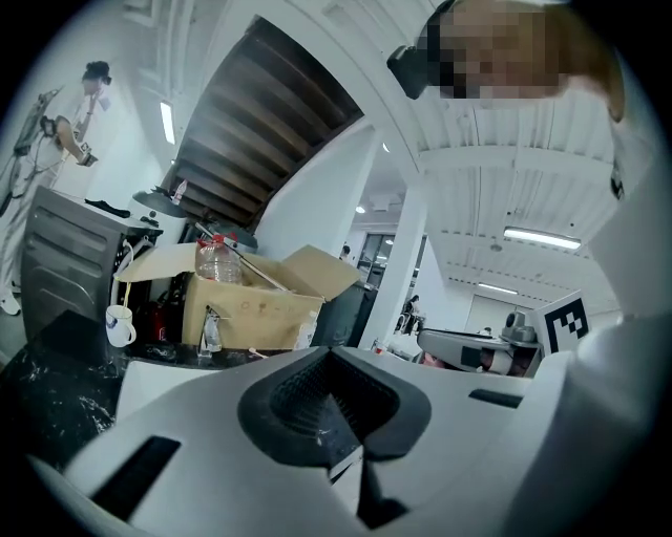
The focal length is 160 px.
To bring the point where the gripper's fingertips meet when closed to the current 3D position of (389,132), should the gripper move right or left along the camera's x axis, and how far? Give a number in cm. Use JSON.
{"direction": "right", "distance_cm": 48.0}

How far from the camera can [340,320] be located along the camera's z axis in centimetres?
133.0

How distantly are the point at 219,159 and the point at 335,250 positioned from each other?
1.745 m

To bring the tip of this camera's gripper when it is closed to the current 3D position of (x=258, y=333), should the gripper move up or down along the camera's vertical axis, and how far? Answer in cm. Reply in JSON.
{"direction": "down", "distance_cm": 20.0}

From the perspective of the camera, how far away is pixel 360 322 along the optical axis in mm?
1756

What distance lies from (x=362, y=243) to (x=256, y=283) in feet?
19.773

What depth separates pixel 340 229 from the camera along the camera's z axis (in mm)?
1093

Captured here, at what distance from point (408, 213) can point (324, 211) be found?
3.484 ft

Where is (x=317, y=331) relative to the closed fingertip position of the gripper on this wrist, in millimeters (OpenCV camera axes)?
(-152, 464, 1126)

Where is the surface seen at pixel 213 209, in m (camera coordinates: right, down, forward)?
(-1.668, -0.820, 1.785)

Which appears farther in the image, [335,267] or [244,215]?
[244,215]

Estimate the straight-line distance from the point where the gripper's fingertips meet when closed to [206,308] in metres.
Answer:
0.531

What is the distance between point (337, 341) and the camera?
52.65 inches

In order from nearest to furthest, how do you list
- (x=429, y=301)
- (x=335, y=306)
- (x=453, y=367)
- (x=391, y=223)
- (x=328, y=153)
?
1. (x=453, y=367)
2. (x=335, y=306)
3. (x=328, y=153)
4. (x=429, y=301)
5. (x=391, y=223)

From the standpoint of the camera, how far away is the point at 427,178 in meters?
1.674

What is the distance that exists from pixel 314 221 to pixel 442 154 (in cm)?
152.4

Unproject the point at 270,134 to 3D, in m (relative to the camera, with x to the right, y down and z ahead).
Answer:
(-0.661, -1.370, 1.259)

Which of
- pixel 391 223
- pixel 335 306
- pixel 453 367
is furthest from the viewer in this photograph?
pixel 391 223

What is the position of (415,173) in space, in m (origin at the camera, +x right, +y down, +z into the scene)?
(0.896, -1.072, 1.509)

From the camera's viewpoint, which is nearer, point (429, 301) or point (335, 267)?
point (335, 267)

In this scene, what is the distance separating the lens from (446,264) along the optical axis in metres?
4.191

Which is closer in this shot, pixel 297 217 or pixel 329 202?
pixel 329 202

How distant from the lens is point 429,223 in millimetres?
2413

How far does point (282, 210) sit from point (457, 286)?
628.4 cm

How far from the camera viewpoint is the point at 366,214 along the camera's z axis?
669.9 cm

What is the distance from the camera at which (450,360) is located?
12.5cm

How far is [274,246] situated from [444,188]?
2343 mm
